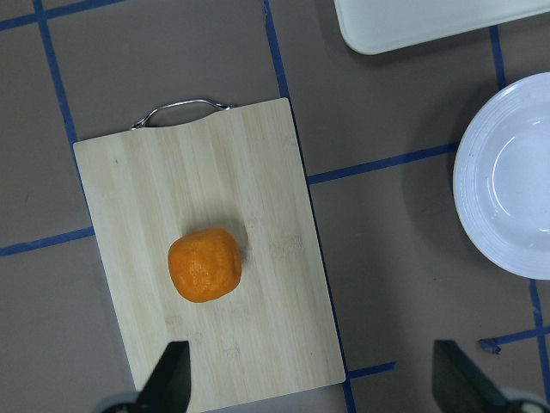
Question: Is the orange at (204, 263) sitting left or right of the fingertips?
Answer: left

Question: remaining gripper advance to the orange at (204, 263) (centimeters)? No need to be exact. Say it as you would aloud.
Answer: twenty-two centimetres

